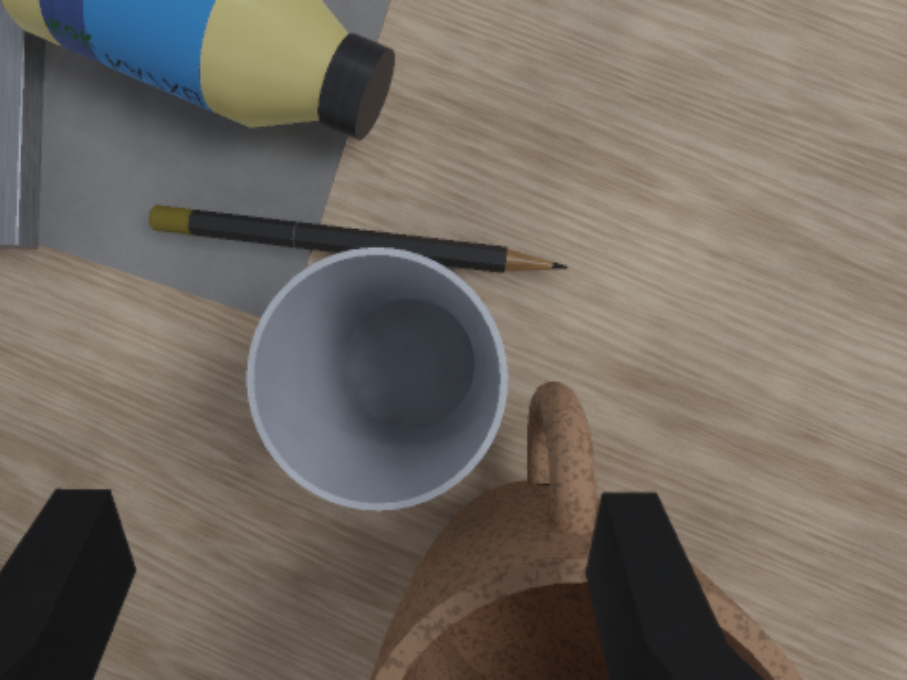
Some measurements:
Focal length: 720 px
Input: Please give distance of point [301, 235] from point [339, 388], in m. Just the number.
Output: 0.05
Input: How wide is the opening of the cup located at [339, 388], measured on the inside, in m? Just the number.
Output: 0.06
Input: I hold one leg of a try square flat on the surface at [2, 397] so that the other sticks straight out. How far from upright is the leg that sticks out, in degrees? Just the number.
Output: 0
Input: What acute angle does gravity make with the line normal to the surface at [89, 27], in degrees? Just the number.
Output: 49
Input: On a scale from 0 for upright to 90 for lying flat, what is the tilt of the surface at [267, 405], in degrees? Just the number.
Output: 3
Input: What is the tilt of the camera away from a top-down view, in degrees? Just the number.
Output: 2
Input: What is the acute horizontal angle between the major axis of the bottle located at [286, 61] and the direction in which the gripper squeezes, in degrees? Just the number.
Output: 24
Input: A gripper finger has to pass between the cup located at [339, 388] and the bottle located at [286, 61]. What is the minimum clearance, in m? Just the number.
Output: 0.05
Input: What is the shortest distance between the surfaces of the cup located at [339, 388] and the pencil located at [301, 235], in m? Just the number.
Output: 0.01
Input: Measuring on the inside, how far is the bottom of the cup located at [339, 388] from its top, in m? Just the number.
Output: 0.09
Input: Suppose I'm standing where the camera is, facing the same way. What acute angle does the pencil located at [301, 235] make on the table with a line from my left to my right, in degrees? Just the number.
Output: 7
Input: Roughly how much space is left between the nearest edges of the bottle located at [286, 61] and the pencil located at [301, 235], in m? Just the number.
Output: 0.03
